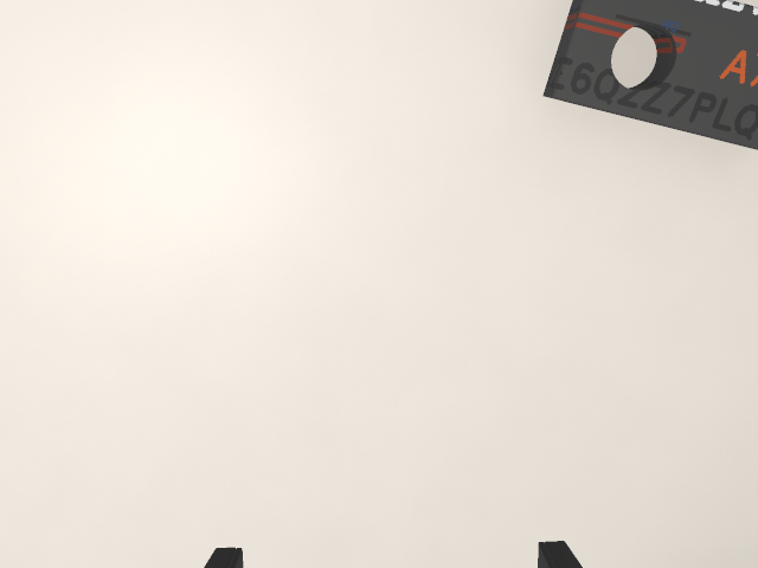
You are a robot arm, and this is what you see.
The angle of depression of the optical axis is 70°.
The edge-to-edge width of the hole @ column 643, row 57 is 0.6 inches.
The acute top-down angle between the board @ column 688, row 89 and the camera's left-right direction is 13°.
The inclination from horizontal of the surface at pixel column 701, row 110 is 0°.
